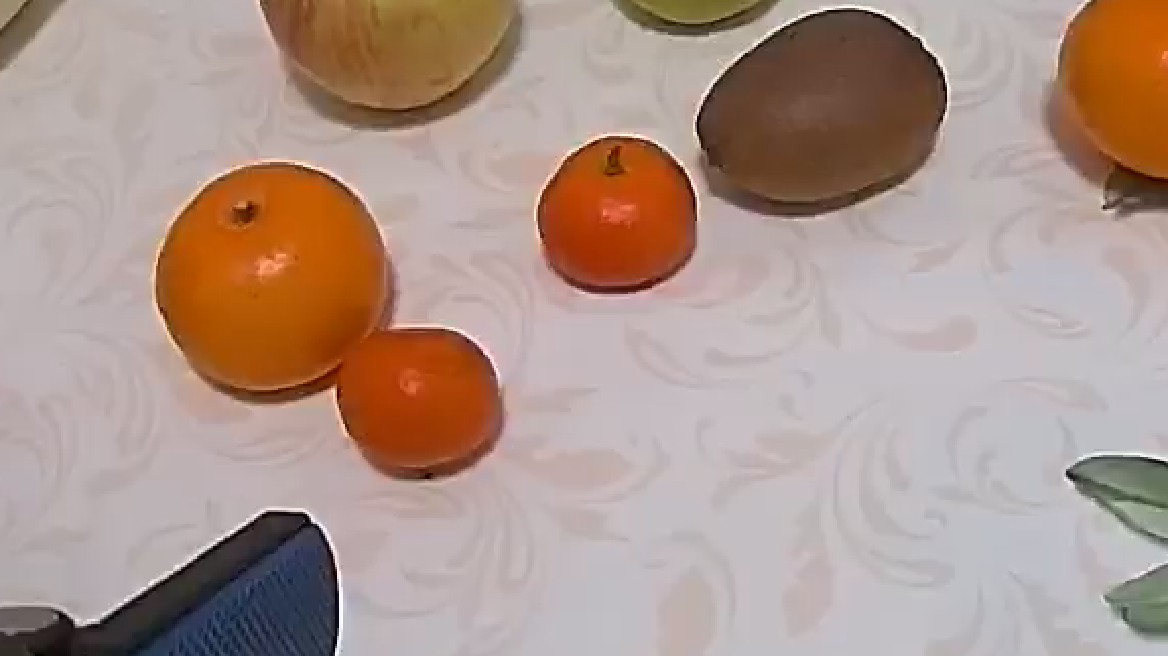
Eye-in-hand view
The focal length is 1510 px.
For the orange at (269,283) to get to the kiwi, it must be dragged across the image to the right.
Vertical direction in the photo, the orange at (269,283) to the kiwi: up.
